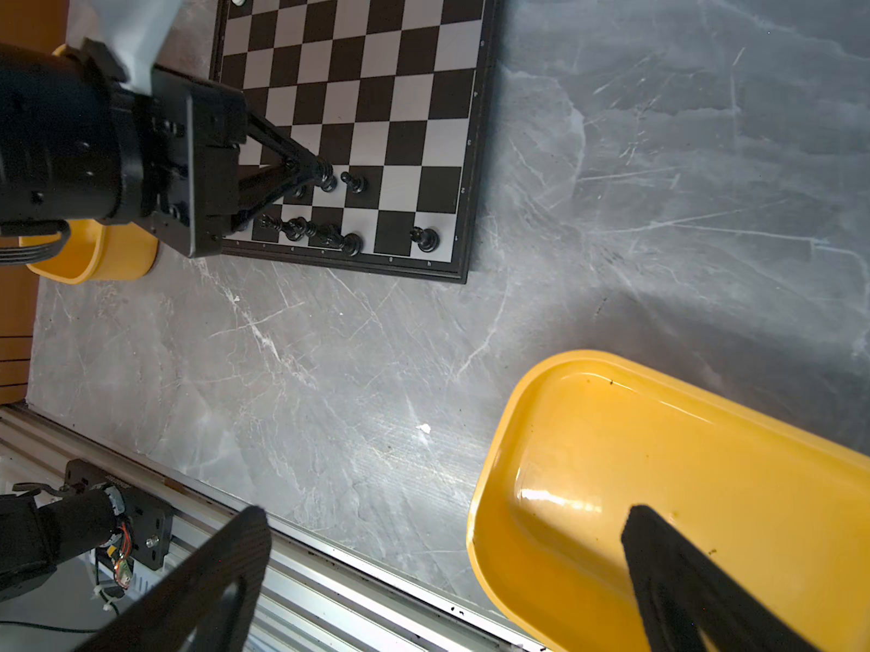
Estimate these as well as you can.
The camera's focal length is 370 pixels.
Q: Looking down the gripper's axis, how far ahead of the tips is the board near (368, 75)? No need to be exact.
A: approximately 32 cm
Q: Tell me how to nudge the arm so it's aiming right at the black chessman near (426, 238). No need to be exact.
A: 1 cm to the left and 1 cm up
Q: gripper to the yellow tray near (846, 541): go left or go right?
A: right
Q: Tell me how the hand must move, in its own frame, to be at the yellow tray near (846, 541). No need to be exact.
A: 24 cm to the right, 12 cm down and 7 cm forward
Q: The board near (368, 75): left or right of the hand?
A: left
